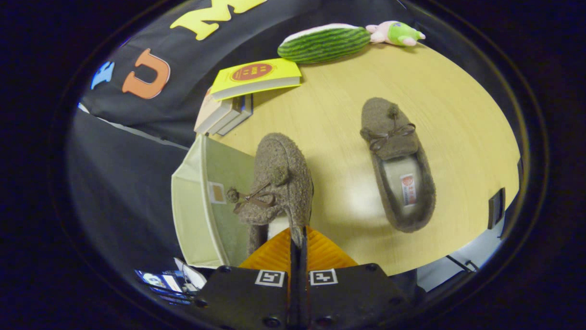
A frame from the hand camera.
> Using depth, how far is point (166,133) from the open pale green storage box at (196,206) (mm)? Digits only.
776
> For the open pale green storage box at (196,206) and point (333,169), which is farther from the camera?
open pale green storage box at (196,206)
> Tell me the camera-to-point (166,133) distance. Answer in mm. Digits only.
722
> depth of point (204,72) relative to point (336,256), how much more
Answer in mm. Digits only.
398
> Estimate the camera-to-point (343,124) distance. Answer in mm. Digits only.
297
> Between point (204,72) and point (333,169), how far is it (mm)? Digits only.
710
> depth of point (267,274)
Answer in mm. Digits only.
61
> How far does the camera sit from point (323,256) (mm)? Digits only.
88
